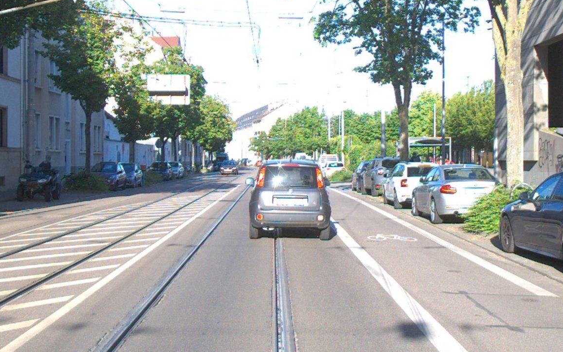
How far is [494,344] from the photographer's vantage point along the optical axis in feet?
22.8

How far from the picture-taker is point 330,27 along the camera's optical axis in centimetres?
2955

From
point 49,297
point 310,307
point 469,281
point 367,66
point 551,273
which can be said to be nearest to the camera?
point 310,307

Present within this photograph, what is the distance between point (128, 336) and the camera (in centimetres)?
702

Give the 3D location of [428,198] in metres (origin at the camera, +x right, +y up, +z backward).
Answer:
(3.88, -0.57, -20.80)

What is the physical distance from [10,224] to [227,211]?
21.6 feet

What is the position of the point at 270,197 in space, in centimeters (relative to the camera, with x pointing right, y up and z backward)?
(-21, -37, -1469)

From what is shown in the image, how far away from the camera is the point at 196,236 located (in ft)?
52.5

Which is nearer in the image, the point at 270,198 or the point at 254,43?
the point at 270,198

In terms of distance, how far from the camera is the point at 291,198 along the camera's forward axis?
1489 cm

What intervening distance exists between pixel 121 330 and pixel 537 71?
24.0 metres

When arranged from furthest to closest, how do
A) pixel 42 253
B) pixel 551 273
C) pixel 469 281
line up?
pixel 42 253 > pixel 551 273 > pixel 469 281

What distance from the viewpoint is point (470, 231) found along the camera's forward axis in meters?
17.3

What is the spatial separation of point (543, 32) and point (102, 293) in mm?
21976

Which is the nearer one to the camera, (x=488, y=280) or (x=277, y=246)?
(x=488, y=280)

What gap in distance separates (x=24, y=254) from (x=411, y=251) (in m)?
6.50

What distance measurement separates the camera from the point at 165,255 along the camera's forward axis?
12.7 m

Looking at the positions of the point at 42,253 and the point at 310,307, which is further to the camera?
the point at 42,253

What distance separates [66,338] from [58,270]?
448 cm

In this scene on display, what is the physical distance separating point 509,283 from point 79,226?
11.3 metres

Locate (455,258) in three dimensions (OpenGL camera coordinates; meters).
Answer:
(2.85, -1.29, -12.96)

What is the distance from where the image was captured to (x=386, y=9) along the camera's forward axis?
31496 millimetres

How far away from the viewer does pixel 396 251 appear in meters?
13.7
